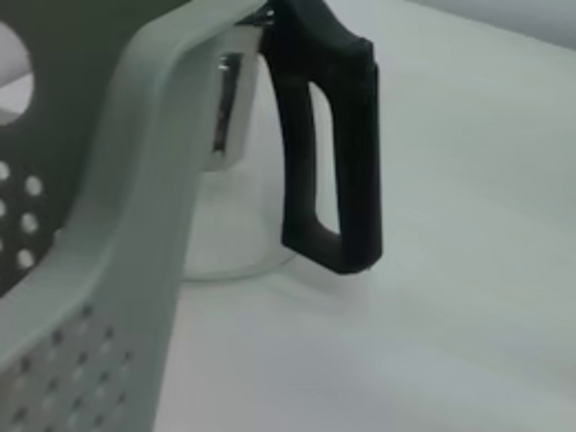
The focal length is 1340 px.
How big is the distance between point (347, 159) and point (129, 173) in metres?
0.270

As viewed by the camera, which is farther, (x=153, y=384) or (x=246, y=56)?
(x=246, y=56)

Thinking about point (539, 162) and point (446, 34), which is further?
point (446, 34)

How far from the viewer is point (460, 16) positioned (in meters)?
0.885

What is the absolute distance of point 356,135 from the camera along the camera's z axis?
1.595 ft

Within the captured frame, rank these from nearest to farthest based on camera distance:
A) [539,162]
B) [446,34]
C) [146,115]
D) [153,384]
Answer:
1. [146,115]
2. [153,384]
3. [539,162]
4. [446,34]

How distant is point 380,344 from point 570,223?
160mm

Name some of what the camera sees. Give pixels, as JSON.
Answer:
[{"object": "pitcher handle", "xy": [332, 150]}]

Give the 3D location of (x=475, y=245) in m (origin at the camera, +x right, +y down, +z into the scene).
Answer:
(0.083, 0.013, 0.593)

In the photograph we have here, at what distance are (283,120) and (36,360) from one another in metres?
0.283

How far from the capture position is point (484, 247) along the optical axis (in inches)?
23.29

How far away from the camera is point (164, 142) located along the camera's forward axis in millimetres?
242

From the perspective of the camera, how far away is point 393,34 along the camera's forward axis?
2.707 ft

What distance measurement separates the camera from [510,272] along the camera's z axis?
575 millimetres

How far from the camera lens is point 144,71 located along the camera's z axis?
0.221 m

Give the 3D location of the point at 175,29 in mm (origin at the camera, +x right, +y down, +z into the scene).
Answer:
(-19, -32, 227)

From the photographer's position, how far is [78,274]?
0.729 ft

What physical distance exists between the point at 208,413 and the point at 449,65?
38.8 cm
